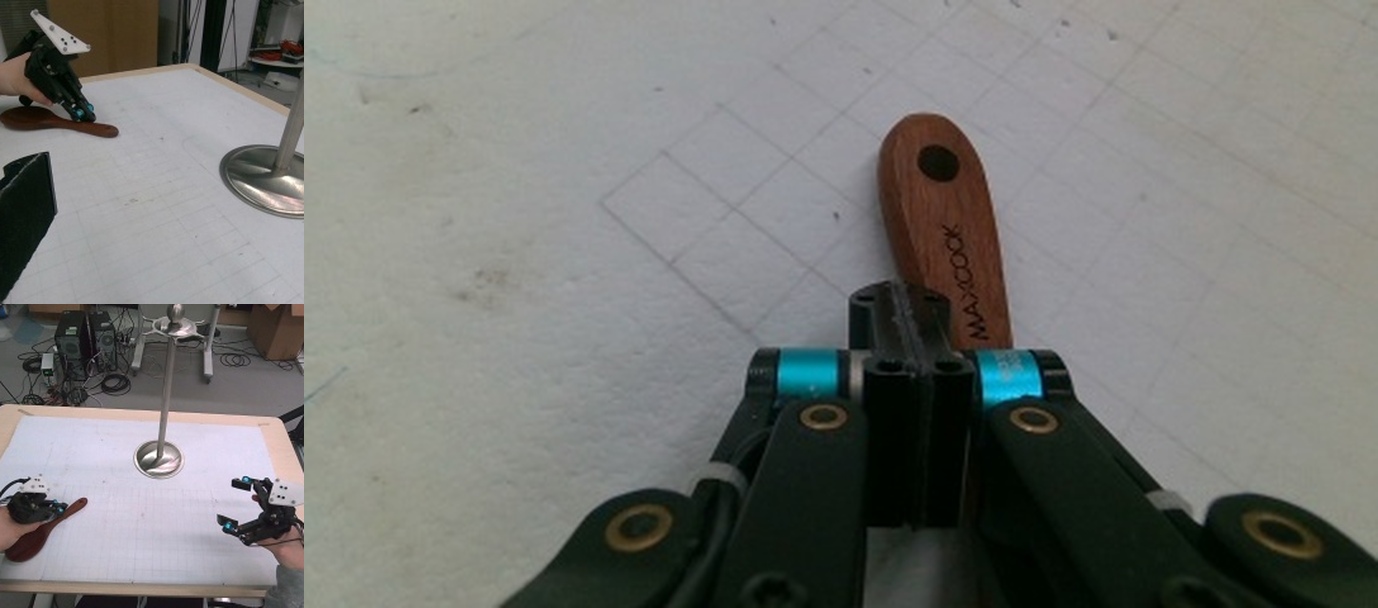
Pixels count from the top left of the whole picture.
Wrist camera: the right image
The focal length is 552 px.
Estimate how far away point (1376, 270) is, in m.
0.13
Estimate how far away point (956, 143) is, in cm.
11.0
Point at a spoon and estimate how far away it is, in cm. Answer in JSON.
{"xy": [938, 229], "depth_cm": 10.0}
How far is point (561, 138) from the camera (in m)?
0.13
